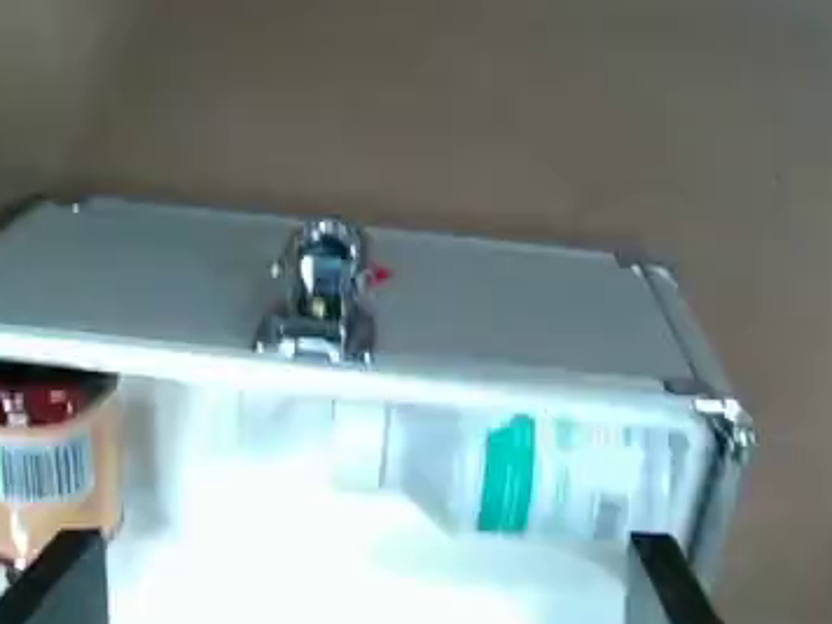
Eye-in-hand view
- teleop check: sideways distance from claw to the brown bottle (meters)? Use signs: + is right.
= -0.101
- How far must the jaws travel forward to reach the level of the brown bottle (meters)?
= 0.102
